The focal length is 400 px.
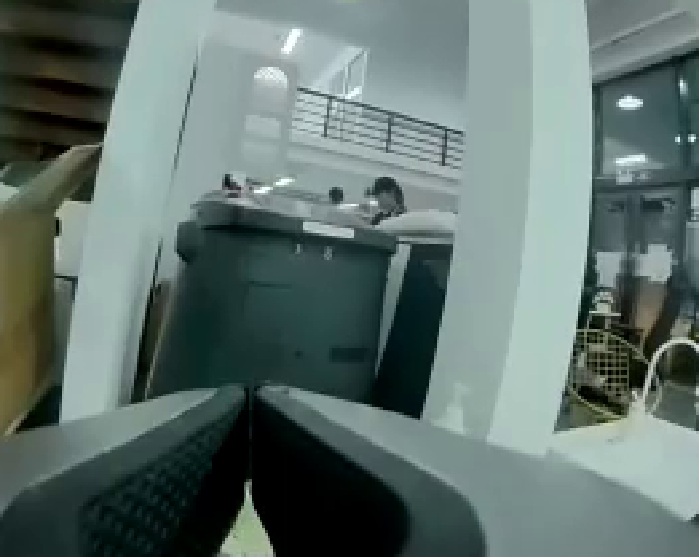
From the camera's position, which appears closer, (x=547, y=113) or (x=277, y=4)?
(x=547, y=113)

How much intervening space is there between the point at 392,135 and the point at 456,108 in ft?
5.481

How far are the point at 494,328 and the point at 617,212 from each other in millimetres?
6672

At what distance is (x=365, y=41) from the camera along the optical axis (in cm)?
608.3

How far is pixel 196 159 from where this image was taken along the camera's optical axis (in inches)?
70.40

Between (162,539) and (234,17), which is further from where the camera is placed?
(234,17)

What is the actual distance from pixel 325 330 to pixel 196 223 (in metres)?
0.418

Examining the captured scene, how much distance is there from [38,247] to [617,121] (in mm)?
7946

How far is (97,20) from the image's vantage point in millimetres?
1389

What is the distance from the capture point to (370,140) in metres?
6.705

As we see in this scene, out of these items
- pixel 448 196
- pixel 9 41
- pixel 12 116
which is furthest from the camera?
pixel 448 196

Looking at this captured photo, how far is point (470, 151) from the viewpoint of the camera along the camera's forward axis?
101.3 centimetres

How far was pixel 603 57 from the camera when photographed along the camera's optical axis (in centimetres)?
567.3

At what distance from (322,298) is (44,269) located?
68.9 centimetres

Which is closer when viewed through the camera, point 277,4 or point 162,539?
point 162,539

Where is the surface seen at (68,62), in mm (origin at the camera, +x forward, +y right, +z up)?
(1531, -1422, 1065)

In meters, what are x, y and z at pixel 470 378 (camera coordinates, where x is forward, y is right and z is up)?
(0.952, 0.275, -0.231)

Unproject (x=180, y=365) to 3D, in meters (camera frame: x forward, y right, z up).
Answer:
(0.949, -0.403, -0.227)

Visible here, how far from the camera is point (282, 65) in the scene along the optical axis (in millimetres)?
1876

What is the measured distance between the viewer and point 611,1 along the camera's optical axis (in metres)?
4.791

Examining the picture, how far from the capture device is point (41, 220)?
739mm

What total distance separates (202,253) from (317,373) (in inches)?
16.46

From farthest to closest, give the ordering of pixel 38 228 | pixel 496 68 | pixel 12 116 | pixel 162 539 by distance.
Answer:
pixel 12 116 → pixel 496 68 → pixel 38 228 → pixel 162 539
